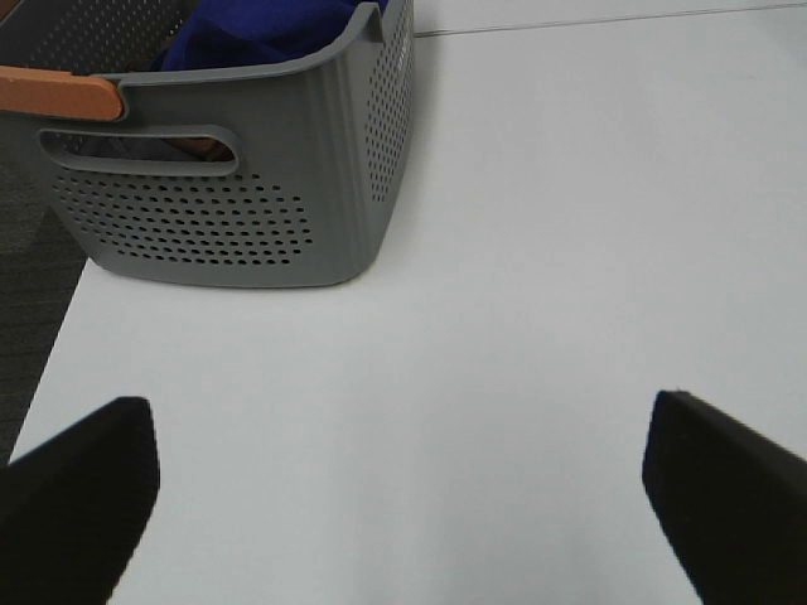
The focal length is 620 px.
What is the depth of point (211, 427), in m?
0.39
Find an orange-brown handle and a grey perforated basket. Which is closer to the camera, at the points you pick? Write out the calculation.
Orange-brown handle: at (57, 95), depth ≈ 32.6 cm
Grey perforated basket: at (252, 189), depth ≈ 37.9 cm
Comparison: 32.6 < 37.9
Closer to the camera: orange-brown handle
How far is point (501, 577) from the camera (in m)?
0.33
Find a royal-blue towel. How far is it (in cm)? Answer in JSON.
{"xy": [259, 28], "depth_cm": 52.3}
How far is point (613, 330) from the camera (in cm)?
41.9
